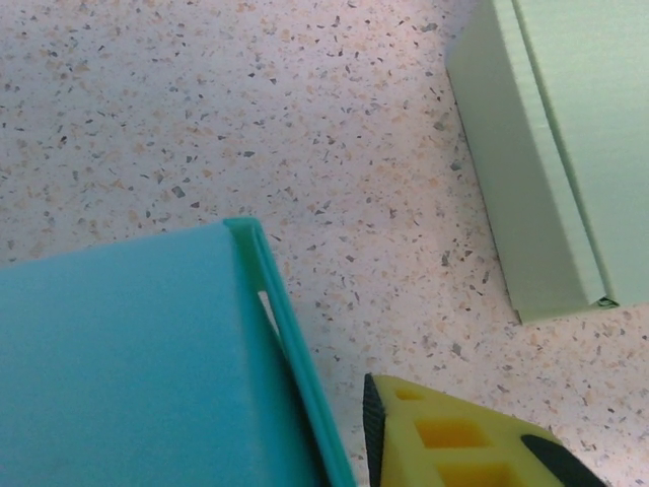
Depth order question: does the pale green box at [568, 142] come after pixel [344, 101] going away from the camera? nope
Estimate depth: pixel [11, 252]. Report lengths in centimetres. The camera is 13 centimetres from pixel [11, 252].
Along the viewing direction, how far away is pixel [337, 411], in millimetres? 130 millimetres, roughly.
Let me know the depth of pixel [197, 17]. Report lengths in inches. I'd estimate 6 inches.
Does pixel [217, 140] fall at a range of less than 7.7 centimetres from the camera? nope
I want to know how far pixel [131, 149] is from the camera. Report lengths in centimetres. 14 centimetres from the camera.
